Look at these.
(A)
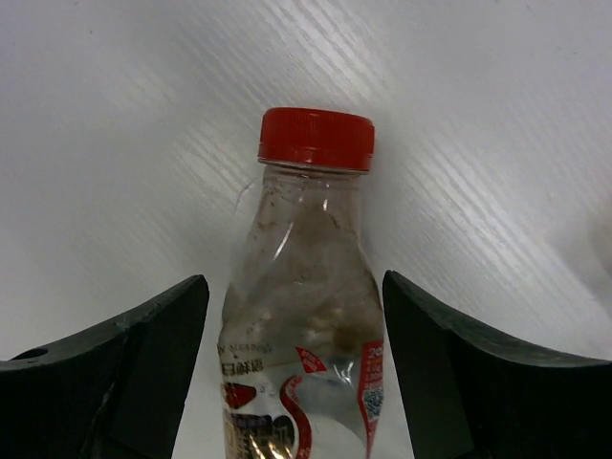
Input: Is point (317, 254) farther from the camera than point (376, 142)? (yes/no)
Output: No
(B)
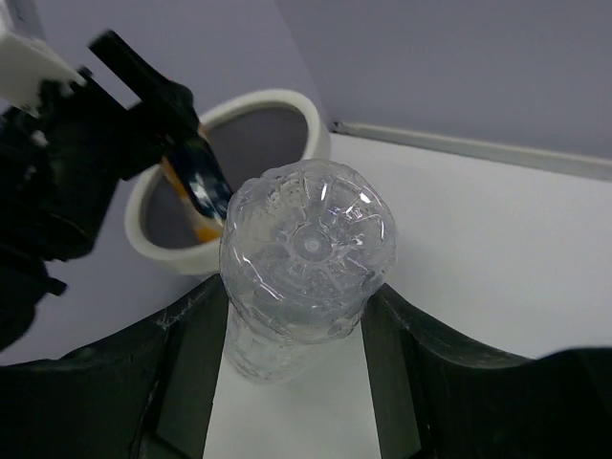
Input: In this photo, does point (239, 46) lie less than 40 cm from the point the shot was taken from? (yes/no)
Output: No
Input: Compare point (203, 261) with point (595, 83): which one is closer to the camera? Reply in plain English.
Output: That would be point (203, 261).
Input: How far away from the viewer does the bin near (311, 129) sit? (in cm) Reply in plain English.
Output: It's roughly 38.7 cm from the lens.
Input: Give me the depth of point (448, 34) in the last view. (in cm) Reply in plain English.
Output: That's 51.8 cm.
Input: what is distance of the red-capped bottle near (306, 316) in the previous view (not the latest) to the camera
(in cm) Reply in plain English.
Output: It's about 12.9 cm away.
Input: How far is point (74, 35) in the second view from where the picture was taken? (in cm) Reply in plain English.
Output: 49.2 cm, roughly.
